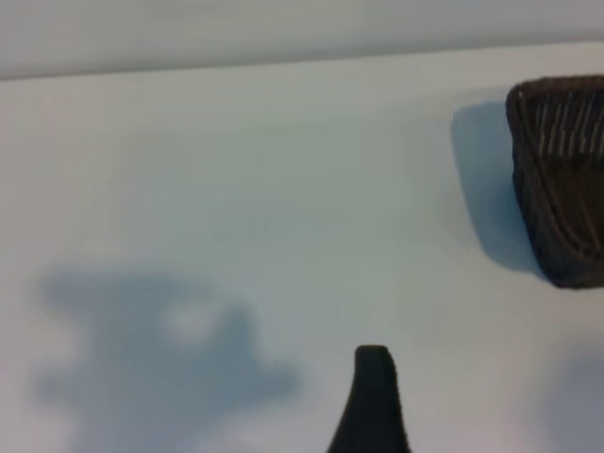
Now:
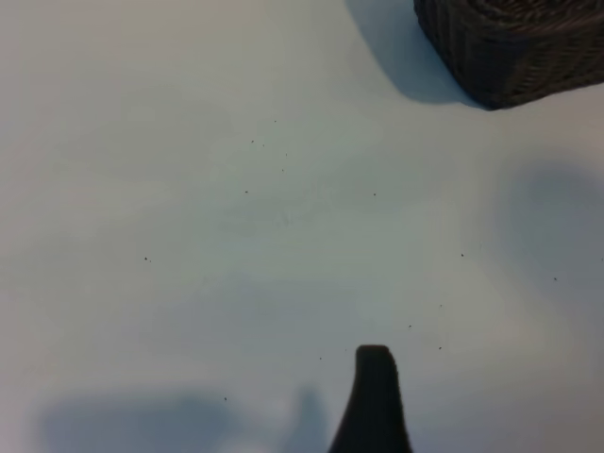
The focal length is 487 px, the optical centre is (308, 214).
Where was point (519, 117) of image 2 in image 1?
[581, 301]
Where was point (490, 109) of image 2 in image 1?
[559, 286]
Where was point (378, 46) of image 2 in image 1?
[474, 200]
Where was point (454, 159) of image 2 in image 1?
[517, 327]
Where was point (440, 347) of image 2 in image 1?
out of view
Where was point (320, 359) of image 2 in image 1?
out of view
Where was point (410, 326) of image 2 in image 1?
out of view
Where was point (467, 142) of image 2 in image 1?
[531, 313]
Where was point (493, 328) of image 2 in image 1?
out of view
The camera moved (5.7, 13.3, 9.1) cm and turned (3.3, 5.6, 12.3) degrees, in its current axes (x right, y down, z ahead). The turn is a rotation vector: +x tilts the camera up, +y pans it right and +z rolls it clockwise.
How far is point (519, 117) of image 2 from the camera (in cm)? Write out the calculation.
Same point in image 1: (581, 301)
Lens distortion: small
With the camera's turn undone = (581, 301) rotated by (-3.3, -5.6, -12.3) degrees = (538, 272)
Disparity in y = 272 - 117 = 155 px
Pixels from centre = 272 - 214 = 58 px
Depth = (focal length * move down - pixels from centre * move ahead) / disparity = (487 * 13.3 - 58 * 9.1) / 155 = (6477.1 - 527.8) / 155 = 5949.3 / 155 = 38.4 cm
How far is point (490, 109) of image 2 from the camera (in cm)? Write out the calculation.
Same point in image 1: (559, 286)
Lens distortion: small
With the camera's turn undone = (559, 286) rotated by (-3.3, -5.6, -12.3) degrees = (515, 263)
Disparity in y = 263 - 109 = 154 px
Pixels from centre = 263 - 214 = 49 px
Depth = (focal length * move down - pixels from centre * move ahead) / disparity = (487 * 13.3 - 49 * 9.1) / 154 = (6477.1 - 445.9) / 154 = 6031.2 / 154 = 39.2 cm
